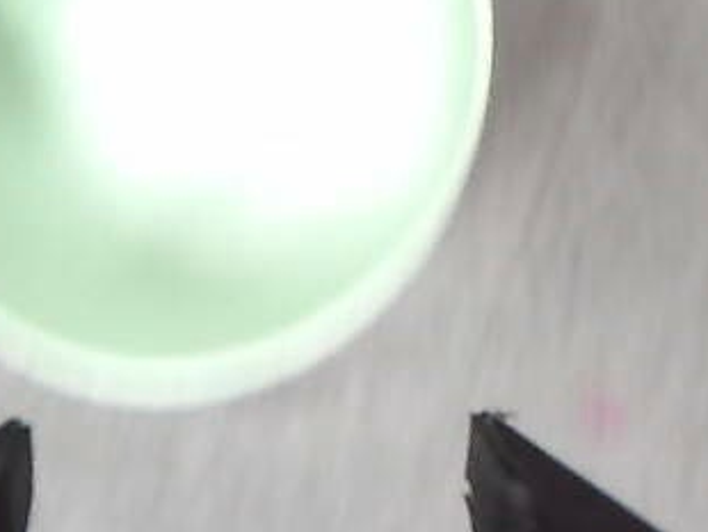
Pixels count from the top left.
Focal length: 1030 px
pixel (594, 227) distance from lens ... 0.248m
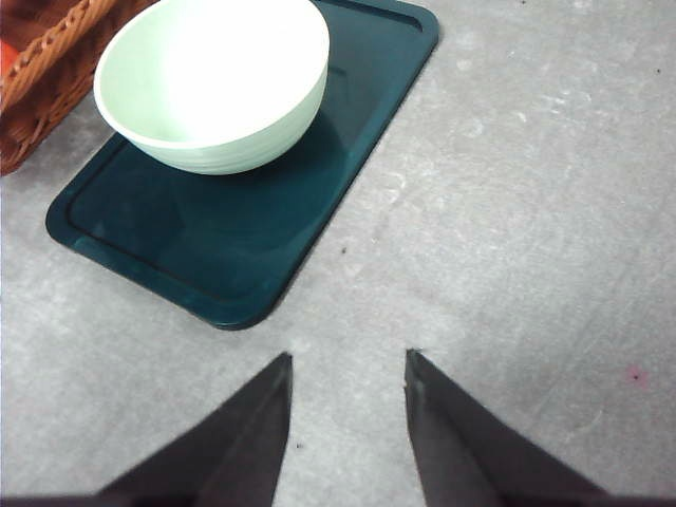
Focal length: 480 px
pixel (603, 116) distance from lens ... 0.299m
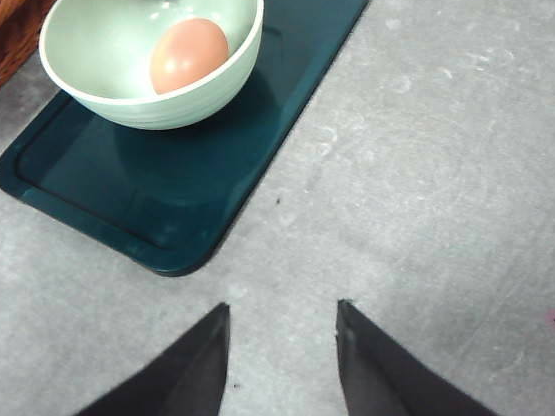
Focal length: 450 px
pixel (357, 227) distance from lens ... 0.260m
